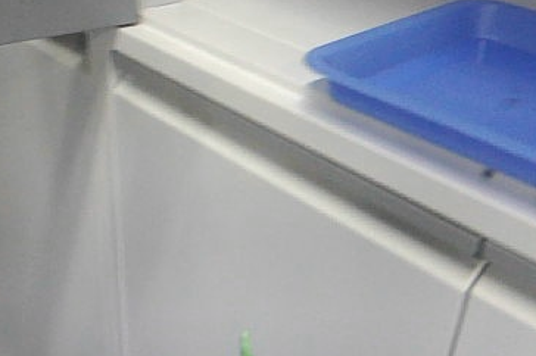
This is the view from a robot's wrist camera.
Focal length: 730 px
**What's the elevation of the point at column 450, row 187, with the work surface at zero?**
It's 0.000 m up.

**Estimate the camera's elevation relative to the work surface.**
It's 0.262 m up.

